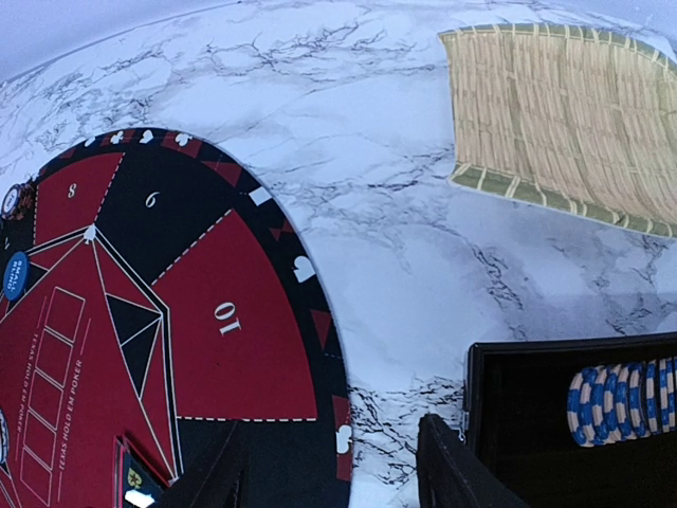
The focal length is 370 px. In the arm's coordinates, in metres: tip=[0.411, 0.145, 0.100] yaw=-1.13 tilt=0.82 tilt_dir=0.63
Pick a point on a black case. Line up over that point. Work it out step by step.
Black case: at (508, 422)
Spot straight below the gripper: (366, 410)
Error right in the image ≈ 0.066 m
Error up in the image ≈ -0.007 m
Image right, in the arm's axes = (cos(yaw), sin(yaw)) = (cos(-1.13), sin(-1.13)) = (0.427, -0.904)
Image up, in the arm's axes = (-sin(yaw), cos(yaw)) = (0.904, 0.427)
Move = error right * image right + error up * image up = 0.066 * (0.427, -0.904) + (-0.007) * (0.904, 0.427) = (0.022, -0.063) m
Target = tip + move = (0.411, 0.145) + (0.022, -0.063) = (0.433, 0.082) m
Length of the move = sqrt(0.022^2 + (-0.063)^2) = 0.067 m
Lined up already (within 0.02 m)? 0.067 >= 0.02, so no
